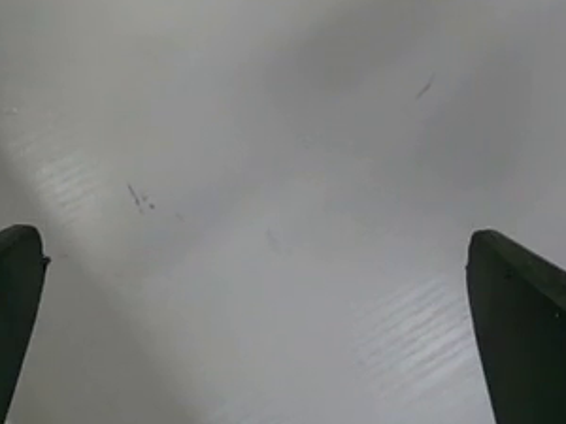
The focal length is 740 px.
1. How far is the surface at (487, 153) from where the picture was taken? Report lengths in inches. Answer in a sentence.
The distance from the camera to the surface at (487, 153) is 11.9 inches.
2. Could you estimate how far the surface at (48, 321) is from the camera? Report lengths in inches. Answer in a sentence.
Measured from the camera, the surface at (48, 321) is 11.3 inches away.
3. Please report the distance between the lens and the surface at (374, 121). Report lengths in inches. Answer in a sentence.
In this image, the depth of the surface at (374, 121) is roughly 11.6 inches.
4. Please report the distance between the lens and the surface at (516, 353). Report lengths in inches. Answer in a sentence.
In camera coordinates, the surface at (516, 353) has a depth of 4.8 inches.
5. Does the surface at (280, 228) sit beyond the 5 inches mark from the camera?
yep
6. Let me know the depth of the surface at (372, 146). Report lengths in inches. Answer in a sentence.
From the viewpoint of this photo, the surface at (372, 146) is 11.6 inches away.
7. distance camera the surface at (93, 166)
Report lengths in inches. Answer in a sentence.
By my estimate, the surface at (93, 166) is 11.1 inches from the camera.
